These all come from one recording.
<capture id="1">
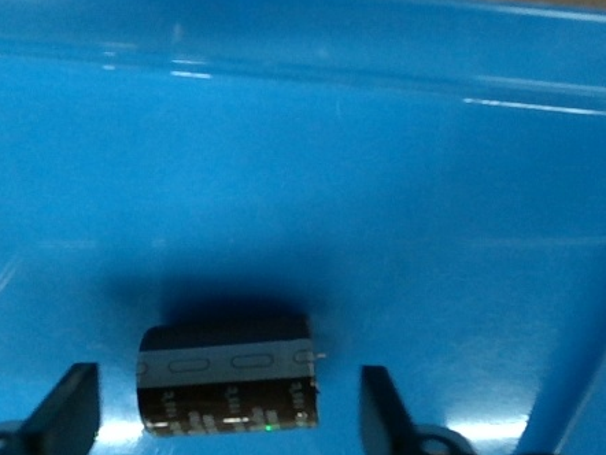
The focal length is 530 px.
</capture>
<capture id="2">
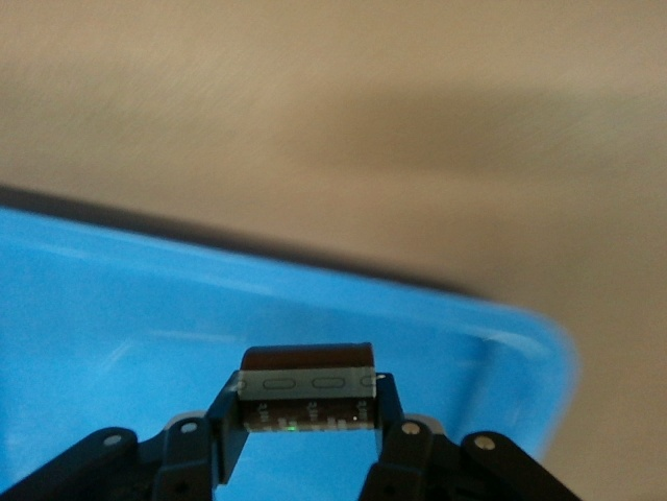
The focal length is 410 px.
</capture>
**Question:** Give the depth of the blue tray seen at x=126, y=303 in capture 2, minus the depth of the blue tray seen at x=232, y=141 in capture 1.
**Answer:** 73 millimetres

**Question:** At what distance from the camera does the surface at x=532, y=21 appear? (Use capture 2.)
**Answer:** 156 millimetres

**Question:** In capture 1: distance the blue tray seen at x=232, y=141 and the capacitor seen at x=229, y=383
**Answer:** 61 millimetres

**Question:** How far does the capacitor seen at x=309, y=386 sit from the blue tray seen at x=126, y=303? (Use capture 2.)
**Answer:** 119 millimetres

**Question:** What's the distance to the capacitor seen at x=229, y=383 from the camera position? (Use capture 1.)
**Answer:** 135 millimetres

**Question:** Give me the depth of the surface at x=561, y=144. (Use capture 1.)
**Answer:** 135 millimetres

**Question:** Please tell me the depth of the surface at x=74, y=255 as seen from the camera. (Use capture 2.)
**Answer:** 195 millimetres

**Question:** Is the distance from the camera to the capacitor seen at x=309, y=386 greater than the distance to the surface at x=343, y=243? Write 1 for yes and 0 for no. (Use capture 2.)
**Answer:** 0

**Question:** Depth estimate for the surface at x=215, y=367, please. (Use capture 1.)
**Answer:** 137 millimetres

